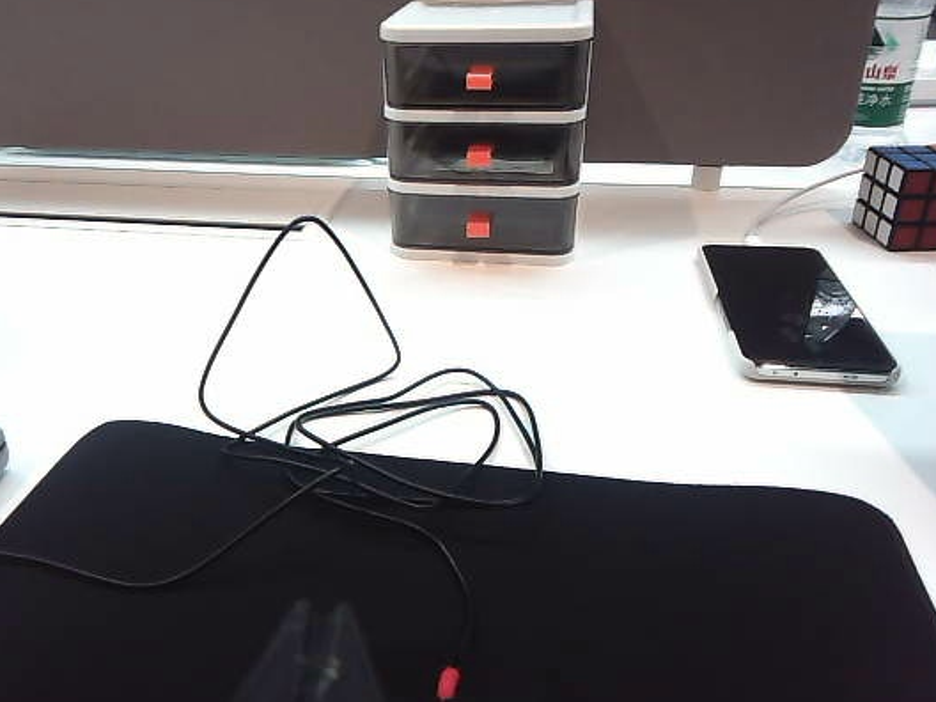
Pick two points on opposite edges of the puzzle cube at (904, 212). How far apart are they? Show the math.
Real size ≈ 7.2 cm
Opposite edges: (904, 146), (904, 250)
Size in the image = 250 − 146 = 104 px
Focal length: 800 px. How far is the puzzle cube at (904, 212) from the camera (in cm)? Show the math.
Depth = focal length × real size ÷ size in the image = 800 × 7.2 ÷ 104 = 55.4 cm
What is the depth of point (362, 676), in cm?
8.4
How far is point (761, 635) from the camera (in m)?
0.27
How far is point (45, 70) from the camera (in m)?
0.74
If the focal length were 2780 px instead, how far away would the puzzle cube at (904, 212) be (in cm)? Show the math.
Depth = focal length × real size ÷ size in the image = 2780 × 7.2 ÷ 104 = 192.5 cm
